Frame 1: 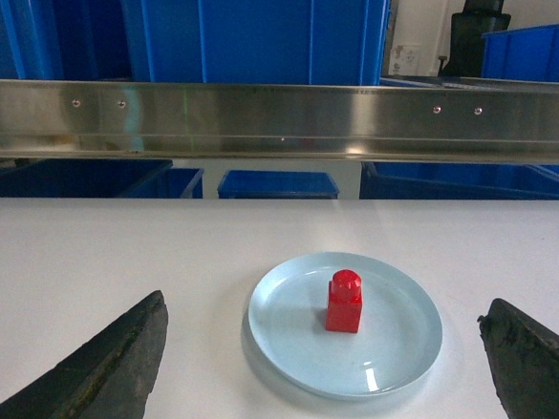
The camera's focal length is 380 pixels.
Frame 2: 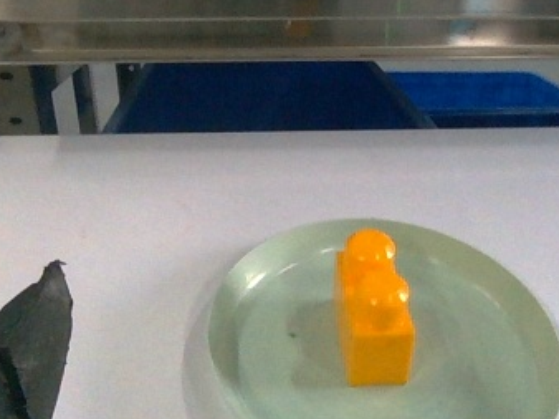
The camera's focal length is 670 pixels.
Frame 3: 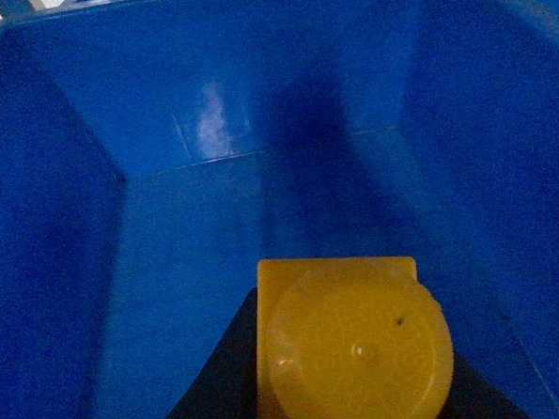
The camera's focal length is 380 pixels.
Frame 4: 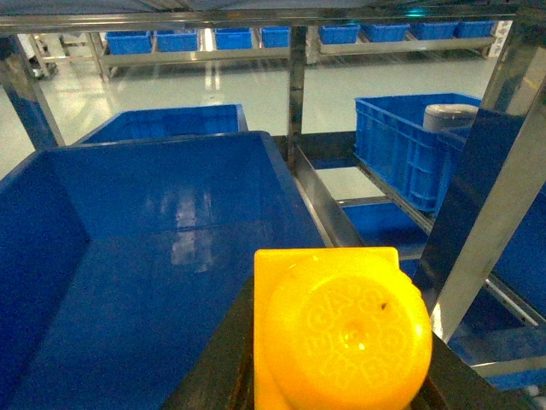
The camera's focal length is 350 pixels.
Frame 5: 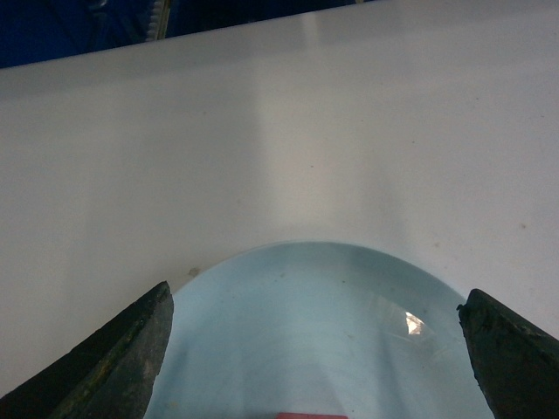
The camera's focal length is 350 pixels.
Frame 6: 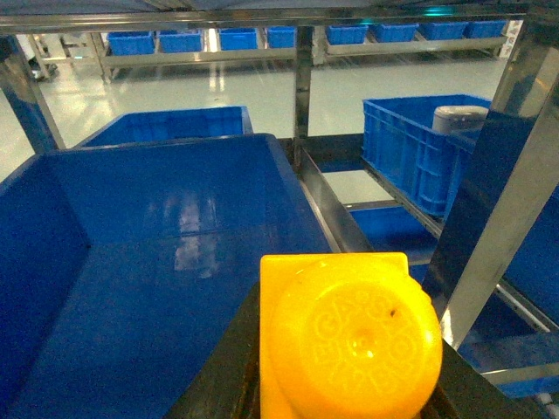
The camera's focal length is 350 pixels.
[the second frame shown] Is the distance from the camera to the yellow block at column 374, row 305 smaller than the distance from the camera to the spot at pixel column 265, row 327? Yes
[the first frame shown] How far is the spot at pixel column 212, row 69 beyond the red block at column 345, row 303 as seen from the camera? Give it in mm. 140
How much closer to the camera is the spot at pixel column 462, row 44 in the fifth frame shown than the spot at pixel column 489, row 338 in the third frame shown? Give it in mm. 37
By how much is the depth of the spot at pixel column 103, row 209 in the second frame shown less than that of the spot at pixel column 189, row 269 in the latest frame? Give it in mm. 73
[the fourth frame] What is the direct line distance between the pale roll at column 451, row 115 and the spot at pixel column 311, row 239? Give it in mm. 695
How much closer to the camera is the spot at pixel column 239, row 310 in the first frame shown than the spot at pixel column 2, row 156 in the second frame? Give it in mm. 146
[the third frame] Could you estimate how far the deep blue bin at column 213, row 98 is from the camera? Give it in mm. 350
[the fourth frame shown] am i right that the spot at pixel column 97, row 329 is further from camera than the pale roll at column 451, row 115 No
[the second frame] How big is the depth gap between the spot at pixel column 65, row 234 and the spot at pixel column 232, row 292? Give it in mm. 67
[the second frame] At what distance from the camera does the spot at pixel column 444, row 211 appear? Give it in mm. 472
